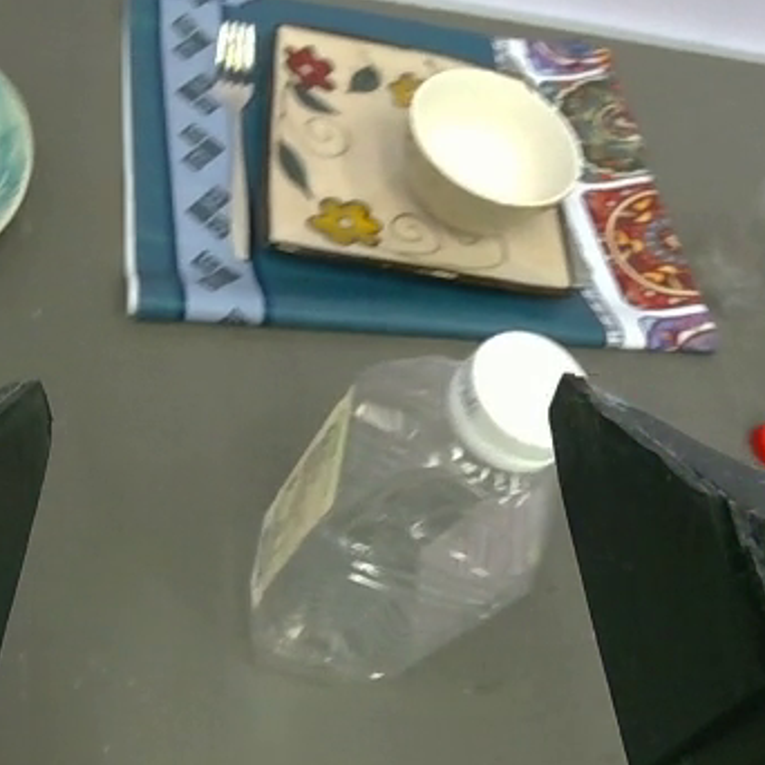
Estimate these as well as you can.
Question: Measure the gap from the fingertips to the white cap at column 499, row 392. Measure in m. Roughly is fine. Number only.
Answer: 0.12

